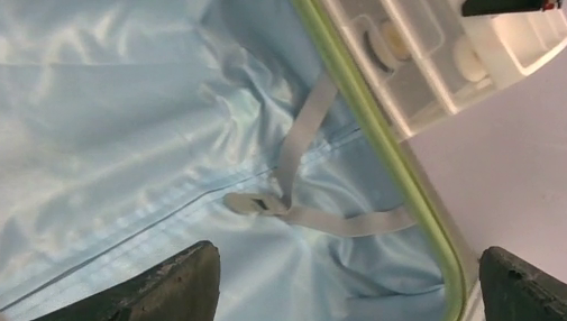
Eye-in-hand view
From the camera's viewpoint, the farther of the spot at pixel column 62, row 167 and the spot at pixel column 217, row 37 is the spot at pixel column 217, row 37.
Measured from the camera, the closer of the spot at pixel column 158, row 36 and the spot at pixel column 63, row 15 is the spot at pixel column 63, row 15.
Between the spot at pixel column 394, row 67 and the spot at pixel column 329, row 166, the one more in the foreground is the spot at pixel column 329, row 166.
